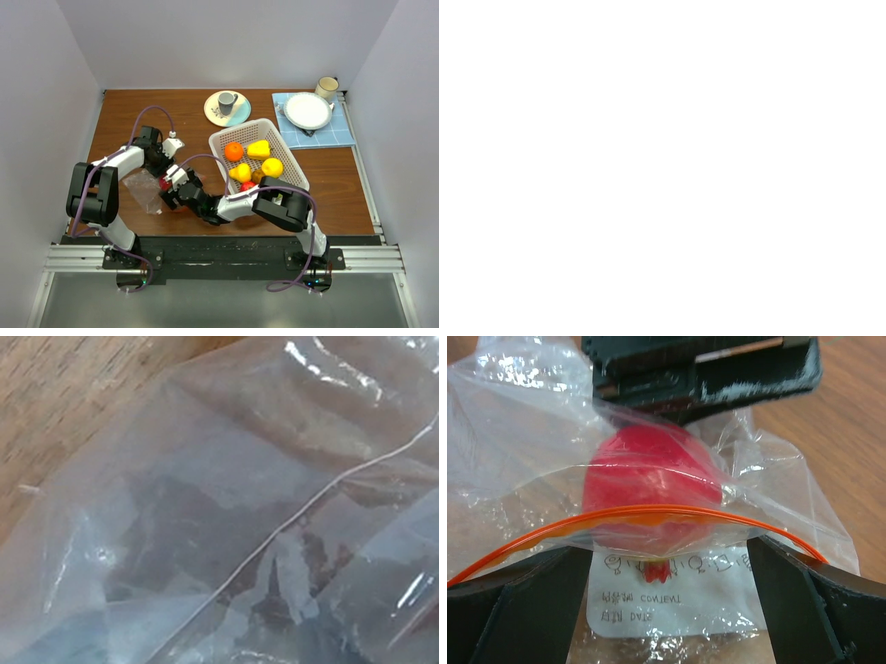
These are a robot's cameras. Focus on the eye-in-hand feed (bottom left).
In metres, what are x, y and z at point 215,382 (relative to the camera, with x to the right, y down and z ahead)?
(-0.001, -0.022, 0.128)

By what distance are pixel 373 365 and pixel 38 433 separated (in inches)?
2.74

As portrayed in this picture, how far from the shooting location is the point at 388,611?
0.130 metres

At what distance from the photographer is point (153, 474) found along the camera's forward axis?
0.442 ft

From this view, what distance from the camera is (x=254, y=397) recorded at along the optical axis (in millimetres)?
128

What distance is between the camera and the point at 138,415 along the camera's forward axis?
0.134 meters

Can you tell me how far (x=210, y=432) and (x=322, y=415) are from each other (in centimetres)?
2.2

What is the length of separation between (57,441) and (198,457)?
0.031 metres

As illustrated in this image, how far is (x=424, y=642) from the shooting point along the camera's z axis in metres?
0.137

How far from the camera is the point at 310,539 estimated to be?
0.440 ft

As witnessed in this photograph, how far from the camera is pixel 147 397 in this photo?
0.133 meters

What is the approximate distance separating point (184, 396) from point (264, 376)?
16 mm

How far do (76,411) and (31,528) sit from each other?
3.0 cm

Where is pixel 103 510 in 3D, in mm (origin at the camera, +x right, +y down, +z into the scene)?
(-24, 2, 139)

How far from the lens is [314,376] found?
12.3 cm

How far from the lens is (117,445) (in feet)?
0.449

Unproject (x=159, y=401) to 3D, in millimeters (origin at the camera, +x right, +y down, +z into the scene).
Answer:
(-12, -19, 132)
